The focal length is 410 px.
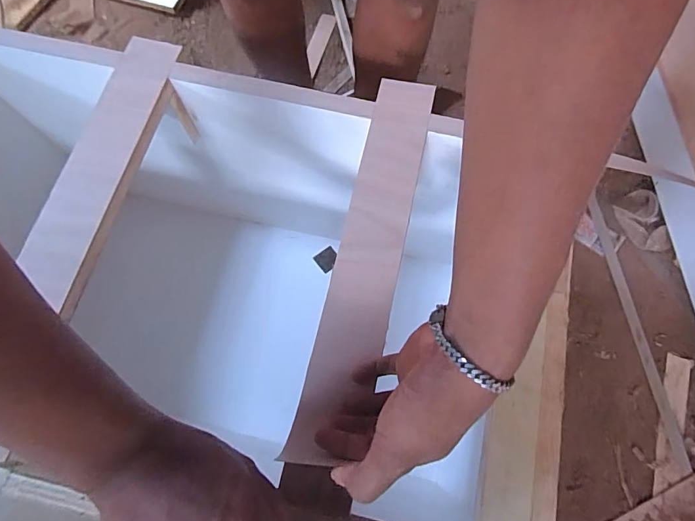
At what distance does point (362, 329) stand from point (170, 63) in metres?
0.37

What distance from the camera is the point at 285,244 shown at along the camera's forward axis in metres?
0.79

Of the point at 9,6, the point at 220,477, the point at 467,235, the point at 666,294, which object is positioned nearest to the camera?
the point at 467,235

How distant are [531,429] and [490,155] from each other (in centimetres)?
25.3

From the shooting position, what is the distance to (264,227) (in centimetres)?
77.8

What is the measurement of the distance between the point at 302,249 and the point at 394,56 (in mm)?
375

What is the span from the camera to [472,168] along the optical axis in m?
0.21

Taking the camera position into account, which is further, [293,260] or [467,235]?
[293,260]

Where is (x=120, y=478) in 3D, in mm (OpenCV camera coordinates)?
(-124, 120, 229)

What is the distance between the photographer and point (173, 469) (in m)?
0.24

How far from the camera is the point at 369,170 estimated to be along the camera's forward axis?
16.73 inches

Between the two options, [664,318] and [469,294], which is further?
[664,318]

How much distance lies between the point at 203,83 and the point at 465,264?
0.39 meters

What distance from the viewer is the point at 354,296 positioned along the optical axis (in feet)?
1.26

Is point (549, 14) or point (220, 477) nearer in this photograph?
point (549, 14)

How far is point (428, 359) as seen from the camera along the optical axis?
23.7 centimetres

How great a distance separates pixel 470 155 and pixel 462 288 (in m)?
0.07

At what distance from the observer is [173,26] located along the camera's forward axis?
44.21 inches

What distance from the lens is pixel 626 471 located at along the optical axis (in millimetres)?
671

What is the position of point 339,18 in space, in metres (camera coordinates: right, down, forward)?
(-0.020, -0.626, 1.082)

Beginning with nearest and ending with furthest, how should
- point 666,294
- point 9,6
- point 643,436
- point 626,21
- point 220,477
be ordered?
point 626,21
point 220,477
point 643,436
point 666,294
point 9,6

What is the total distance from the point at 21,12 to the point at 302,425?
1424 millimetres

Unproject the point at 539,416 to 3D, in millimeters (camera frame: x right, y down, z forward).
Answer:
(161, 131, 342)
